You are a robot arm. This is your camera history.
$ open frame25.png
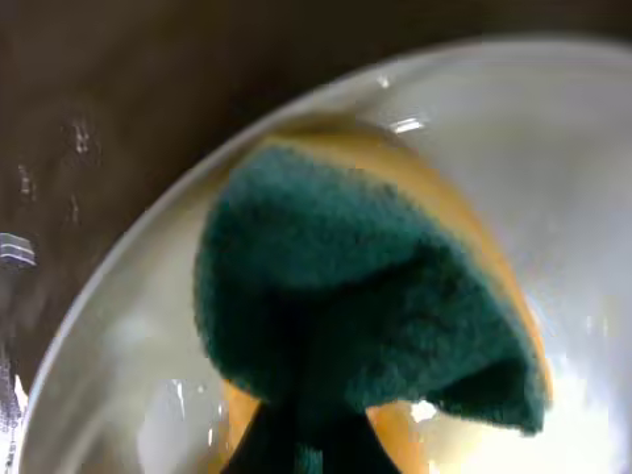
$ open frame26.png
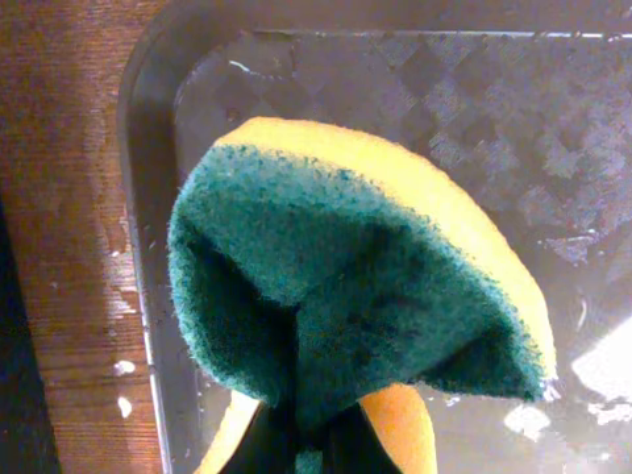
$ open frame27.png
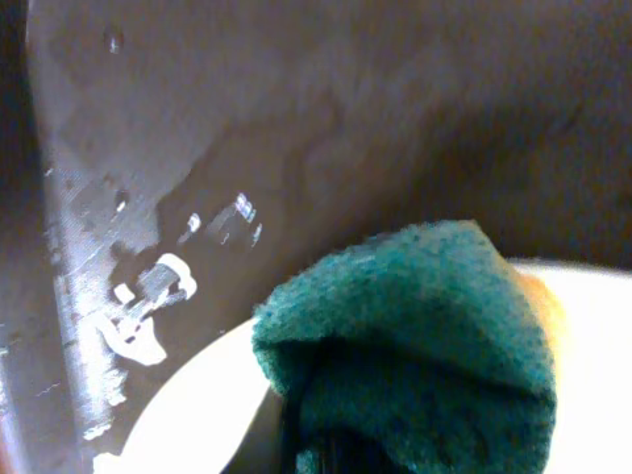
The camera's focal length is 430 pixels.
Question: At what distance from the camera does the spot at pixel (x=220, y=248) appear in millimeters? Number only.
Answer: 101

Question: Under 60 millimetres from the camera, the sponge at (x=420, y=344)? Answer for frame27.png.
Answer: Nope

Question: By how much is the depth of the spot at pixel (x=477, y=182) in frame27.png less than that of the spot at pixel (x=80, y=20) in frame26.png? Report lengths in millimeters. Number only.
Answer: 59

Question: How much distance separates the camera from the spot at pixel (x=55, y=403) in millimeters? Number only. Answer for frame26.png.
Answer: 194

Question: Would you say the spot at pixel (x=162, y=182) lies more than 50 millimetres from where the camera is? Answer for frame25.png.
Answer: Yep

